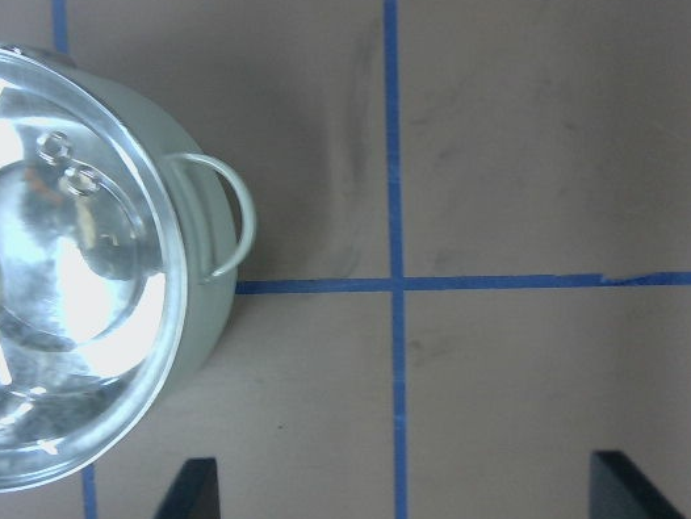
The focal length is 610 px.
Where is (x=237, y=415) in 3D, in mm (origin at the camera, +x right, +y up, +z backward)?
(-83, -120, -474)

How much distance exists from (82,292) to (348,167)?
0.678 feet

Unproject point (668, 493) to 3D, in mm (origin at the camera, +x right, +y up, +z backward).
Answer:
(250, -182, -470)

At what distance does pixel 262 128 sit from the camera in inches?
17.57

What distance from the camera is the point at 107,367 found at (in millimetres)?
415

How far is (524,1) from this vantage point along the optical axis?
1.406ft

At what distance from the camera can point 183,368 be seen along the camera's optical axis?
357 mm

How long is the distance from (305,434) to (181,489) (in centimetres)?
35.5

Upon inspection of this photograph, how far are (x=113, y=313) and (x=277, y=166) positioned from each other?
0.15 m

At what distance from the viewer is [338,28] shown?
17.14 inches

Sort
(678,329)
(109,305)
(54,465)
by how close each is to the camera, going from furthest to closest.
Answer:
(678,329)
(109,305)
(54,465)

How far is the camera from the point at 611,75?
0.43 m

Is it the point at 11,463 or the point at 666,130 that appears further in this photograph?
the point at 666,130

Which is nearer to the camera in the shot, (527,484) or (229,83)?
(229,83)

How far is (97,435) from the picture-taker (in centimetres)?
34.7

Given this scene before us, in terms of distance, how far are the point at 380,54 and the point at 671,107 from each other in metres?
0.22

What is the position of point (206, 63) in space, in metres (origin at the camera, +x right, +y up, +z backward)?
(-0.101, 0.143, -0.442)

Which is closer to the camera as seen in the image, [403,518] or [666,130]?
[666,130]

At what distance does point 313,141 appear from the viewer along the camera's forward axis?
44.6 centimetres

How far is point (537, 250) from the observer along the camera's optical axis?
1.479ft

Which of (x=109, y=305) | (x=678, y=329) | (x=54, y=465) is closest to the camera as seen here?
(x=54, y=465)

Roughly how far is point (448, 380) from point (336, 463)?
10.8 centimetres

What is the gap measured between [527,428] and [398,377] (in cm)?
10.7
